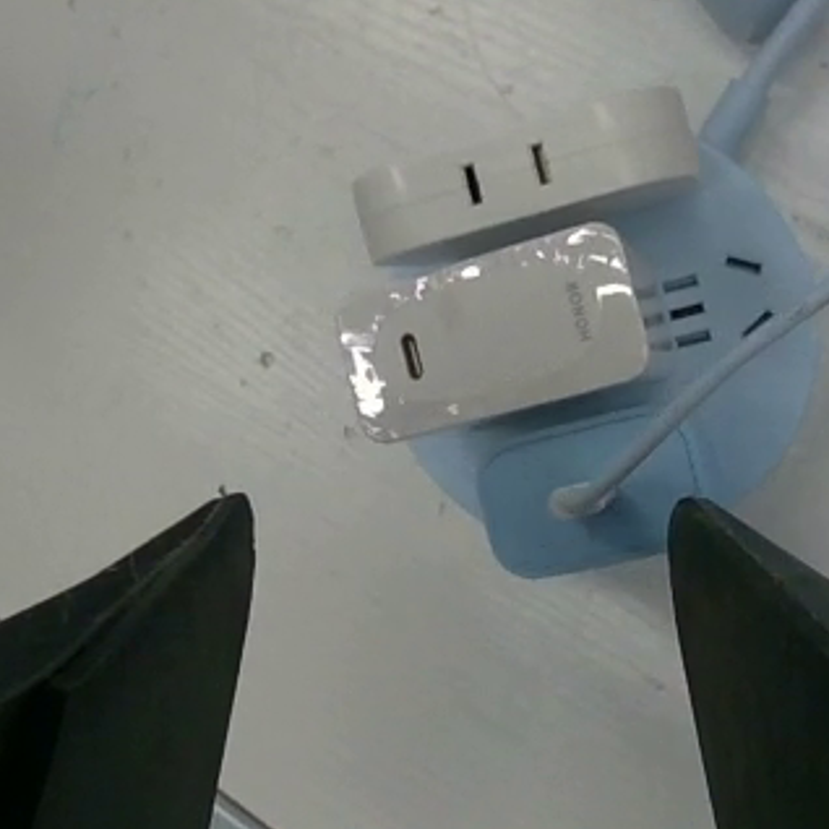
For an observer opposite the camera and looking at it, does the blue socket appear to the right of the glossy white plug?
no
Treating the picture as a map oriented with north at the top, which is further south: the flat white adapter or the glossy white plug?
the glossy white plug
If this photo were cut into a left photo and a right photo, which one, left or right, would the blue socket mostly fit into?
right
